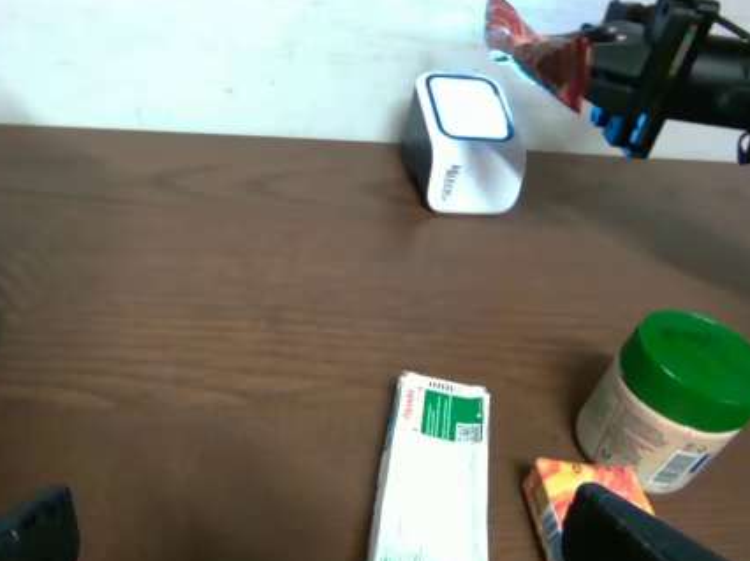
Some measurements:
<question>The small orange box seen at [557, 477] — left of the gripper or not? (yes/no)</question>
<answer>No.</answer>
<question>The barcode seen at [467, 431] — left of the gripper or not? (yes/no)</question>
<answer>No.</answer>
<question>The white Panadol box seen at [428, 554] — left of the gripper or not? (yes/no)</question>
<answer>No.</answer>
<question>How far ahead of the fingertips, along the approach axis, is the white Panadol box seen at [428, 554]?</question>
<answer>11.1 centimeters.</answer>
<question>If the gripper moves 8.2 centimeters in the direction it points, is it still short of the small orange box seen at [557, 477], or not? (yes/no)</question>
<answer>Yes.</answer>
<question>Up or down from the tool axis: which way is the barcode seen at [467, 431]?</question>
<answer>Down.</answer>
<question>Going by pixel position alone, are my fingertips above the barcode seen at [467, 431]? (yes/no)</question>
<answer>No.</answer>
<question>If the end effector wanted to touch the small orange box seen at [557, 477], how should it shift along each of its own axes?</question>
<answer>Right by 11.9 centimeters, down by 12.8 centimeters, forward by 15.0 centimeters.</answer>
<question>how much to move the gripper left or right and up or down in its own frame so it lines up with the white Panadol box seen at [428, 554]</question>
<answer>Right by 4.9 centimeters, down by 13.8 centimeters.</answer>
